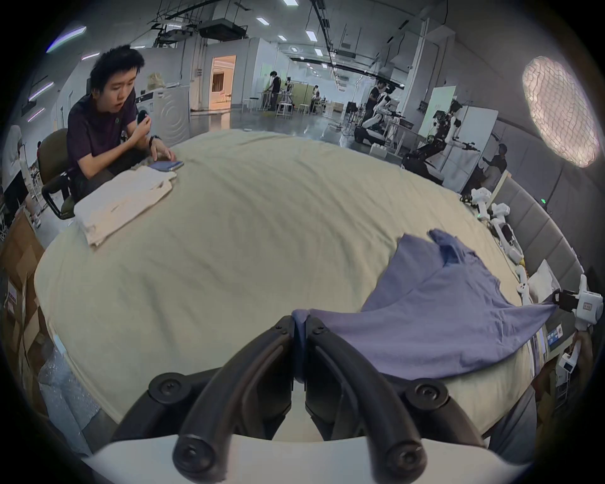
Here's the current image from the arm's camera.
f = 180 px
[INFO] the spot at x=422, y=264 z distance from camera: 12.2 in
[INFO] depth to the spot at x=396, y=182: 25.2 in
[INFO] the spot at x=178, y=358 z-depth: 5.5 in
